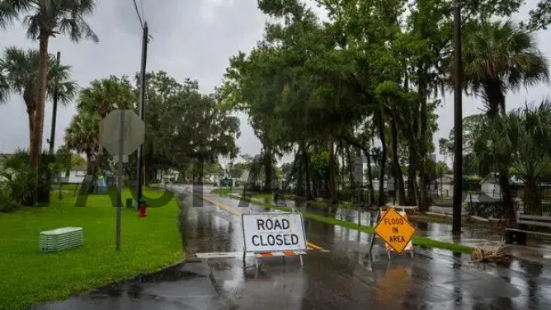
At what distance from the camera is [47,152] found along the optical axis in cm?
2641

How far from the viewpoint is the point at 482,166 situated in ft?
54.9

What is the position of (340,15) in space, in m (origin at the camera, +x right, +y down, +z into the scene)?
(3.33, -7.18, 25.61)

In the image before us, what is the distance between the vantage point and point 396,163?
92.1ft

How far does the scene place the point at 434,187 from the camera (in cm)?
3884

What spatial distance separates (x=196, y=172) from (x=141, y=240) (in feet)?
215

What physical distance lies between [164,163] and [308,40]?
162 ft

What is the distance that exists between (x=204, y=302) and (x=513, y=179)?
18.0 metres

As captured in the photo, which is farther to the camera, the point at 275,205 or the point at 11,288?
the point at 275,205

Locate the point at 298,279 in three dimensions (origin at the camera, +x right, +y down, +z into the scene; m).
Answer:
(0.39, 2.13, 8.56)

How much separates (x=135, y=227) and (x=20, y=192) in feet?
31.0

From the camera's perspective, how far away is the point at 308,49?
2514cm

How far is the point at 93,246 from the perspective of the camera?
1118 cm

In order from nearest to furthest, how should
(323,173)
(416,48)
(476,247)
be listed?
(476,247) → (416,48) → (323,173)

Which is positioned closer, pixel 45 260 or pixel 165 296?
pixel 165 296

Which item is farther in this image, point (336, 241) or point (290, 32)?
point (290, 32)

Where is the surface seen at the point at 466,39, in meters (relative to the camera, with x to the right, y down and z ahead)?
(7.36, -4.44, 19.22)

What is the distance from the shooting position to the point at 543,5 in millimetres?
14633

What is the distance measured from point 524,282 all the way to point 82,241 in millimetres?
9415

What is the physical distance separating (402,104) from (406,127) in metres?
1.46

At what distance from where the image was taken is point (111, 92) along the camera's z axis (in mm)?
39219

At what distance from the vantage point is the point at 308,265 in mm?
9977

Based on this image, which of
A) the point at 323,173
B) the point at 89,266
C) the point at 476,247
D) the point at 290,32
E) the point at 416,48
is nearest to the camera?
the point at 89,266
